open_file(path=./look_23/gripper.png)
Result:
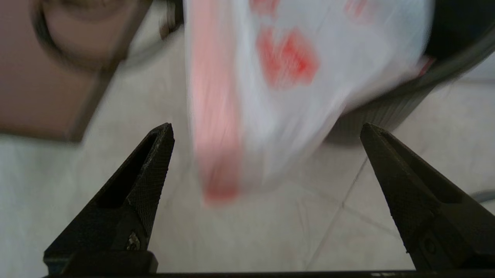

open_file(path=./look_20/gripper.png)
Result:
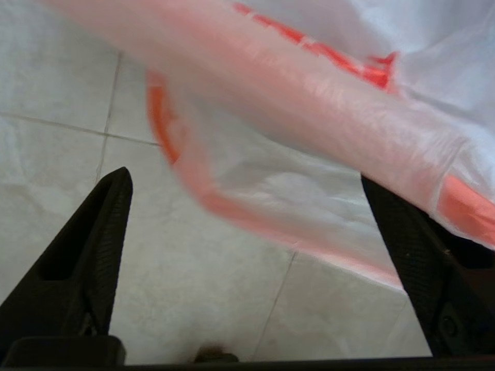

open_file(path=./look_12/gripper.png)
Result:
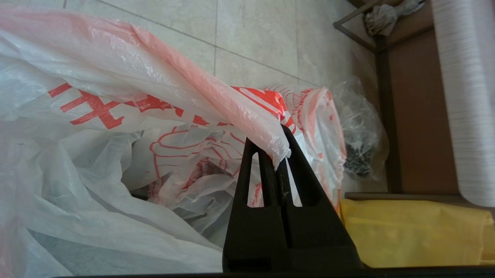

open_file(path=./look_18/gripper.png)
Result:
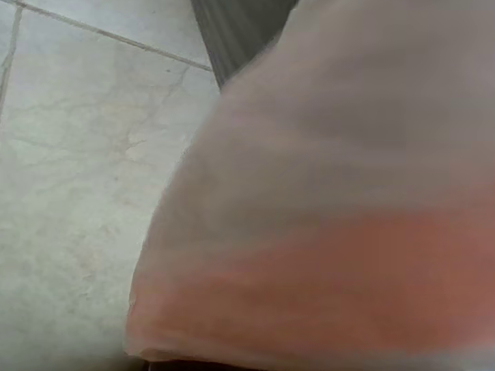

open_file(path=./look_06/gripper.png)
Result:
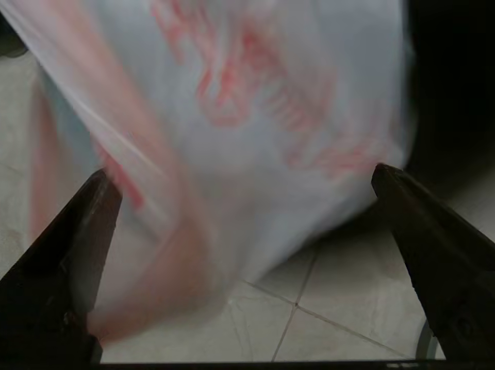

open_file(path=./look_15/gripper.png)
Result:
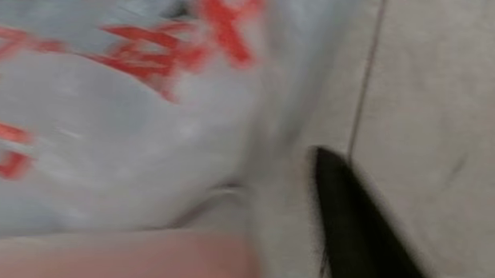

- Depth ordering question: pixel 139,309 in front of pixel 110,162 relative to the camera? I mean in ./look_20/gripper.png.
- No.
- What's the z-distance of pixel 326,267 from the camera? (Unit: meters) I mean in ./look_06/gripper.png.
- Estimated at 0.40 m.
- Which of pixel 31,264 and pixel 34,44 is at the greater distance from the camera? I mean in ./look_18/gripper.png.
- Pixel 31,264 is farther.
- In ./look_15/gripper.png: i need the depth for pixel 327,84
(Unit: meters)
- Approximately 0.36 m.
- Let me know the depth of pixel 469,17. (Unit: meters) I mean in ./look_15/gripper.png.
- Its depth is about 0.36 m.
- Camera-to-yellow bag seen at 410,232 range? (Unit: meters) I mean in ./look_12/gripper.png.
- Depth: 0.66 m.
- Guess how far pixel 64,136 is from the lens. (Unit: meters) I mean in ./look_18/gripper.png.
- About 0.34 m from the camera.
